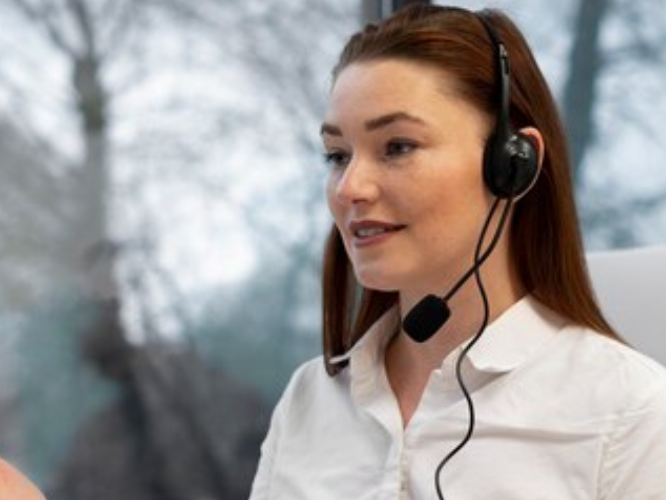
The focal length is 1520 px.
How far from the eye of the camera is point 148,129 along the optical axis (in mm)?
2806

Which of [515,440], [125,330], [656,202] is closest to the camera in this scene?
[515,440]

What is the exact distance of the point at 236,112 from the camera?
2.92m

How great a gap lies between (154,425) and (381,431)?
119 centimetres

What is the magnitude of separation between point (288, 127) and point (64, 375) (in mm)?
676

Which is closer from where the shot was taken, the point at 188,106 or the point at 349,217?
the point at 349,217

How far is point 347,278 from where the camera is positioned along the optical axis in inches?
70.7

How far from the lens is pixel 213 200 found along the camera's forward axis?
288cm

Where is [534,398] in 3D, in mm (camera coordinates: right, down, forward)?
(202, 149, 1539)

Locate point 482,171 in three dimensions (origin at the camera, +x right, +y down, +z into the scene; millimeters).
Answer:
(154, -81, 1593)

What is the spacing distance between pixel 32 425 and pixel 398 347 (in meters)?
1.13

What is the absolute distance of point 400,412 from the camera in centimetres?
163

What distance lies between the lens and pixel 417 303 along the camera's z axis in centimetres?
164

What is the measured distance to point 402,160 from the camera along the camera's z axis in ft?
5.18

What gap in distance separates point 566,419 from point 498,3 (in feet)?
6.05

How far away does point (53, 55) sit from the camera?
272cm

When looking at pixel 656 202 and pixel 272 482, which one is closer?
pixel 272 482

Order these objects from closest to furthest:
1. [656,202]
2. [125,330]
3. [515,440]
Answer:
[515,440], [125,330], [656,202]

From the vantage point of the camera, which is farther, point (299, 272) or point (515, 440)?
point (299, 272)

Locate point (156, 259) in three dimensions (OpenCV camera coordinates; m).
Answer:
(-0.33, 0.02, 2.79)

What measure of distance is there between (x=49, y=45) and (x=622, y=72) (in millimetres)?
1242

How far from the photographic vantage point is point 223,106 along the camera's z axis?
9.55 feet

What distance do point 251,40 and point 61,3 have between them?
0.40 meters
